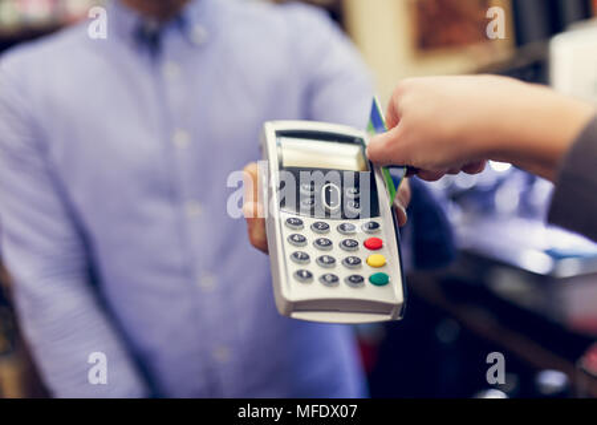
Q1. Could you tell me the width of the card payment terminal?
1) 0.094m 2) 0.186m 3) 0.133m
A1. 1

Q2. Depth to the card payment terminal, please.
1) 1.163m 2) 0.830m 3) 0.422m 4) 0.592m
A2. 4

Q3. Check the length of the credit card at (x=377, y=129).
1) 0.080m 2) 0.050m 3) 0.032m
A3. 1

